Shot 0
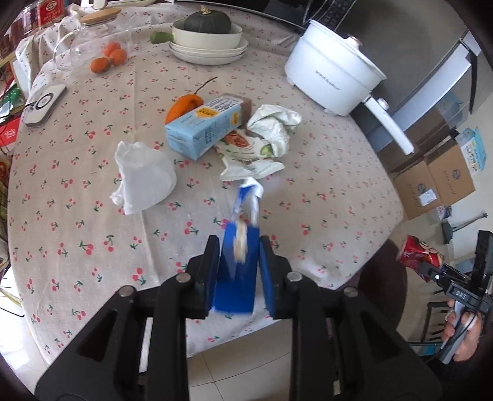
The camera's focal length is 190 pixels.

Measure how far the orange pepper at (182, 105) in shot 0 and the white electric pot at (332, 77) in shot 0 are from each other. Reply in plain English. The actual distance between the orange pepper at (182, 105) in shot 0 and the white electric pot at (332, 77) in shot 0 is close to 31.2 centimeters.
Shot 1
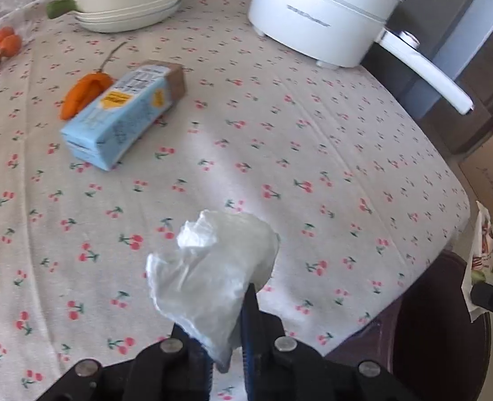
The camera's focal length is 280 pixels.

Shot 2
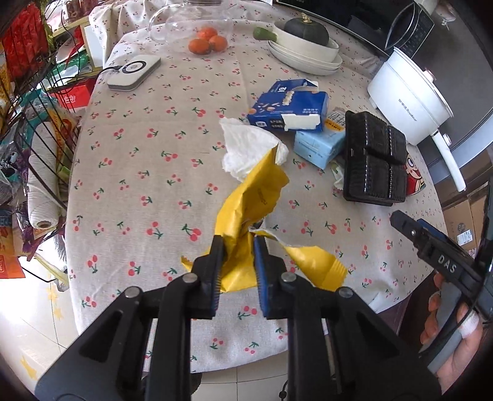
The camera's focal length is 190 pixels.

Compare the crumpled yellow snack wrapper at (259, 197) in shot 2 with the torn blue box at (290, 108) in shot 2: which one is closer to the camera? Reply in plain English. In the depth comparison of the crumpled yellow snack wrapper at (259, 197) in shot 2 and the torn blue box at (290, 108) in shot 2, the closer one is the crumpled yellow snack wrapper.
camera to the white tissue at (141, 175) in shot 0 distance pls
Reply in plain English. The white tissue at (141, 175) in shot 0 is at a depth of 14.7 centimeters.
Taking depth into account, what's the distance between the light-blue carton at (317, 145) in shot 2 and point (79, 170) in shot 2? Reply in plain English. The real-world distance between the light-blue carton at (317, 145) in shot 2 and point (79, 170) in shot 2 is approximately 27.3 centimeters.
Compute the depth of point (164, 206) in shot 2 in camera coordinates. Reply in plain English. By my estimate, point (164, 206) in shot 2 is 17.1 centimeters from the camera.
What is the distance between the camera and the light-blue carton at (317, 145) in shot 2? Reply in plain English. The light-blue carton at (317, 145) in shot 2 appears at a camera distance of 19.1 centimeters.
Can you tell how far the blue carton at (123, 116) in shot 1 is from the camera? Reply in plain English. The estimated depth of the blue carton at (123, 116) in shot 1 from the camera is 19.0 centimeters.
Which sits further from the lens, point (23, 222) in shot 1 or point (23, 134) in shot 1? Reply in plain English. Of the pair point (23, 134) in shot 1 and point (23, 222) in shot 1, the one farther out is point (23, 134) in shot 1.
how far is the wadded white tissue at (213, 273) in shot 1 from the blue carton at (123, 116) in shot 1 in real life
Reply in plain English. The 3D distance between the blue carton at (123, 116) in shot 1 and the wadded white tissue at (213, 273) in shot 1 comes to 15.2 centimeters.
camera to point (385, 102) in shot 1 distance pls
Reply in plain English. Point (385, 102) in shot 1 sits 39.4 centimeters from the camera.
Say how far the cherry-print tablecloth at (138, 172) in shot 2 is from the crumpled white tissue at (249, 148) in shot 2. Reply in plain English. The distance from the cherry-print tablecloth at (138, 172) in shot 2 to the crumpled white tissue at (249, 148) in shot 2 is 11.7 centimeters.
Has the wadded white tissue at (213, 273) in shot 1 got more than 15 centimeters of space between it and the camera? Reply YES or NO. NO
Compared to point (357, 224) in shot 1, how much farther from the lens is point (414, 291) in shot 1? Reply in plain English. From the viewpoint, point (414, 291) in shot 1 is farther than point (357, 224) in shot 1 by approximately 15.8 centimeters.
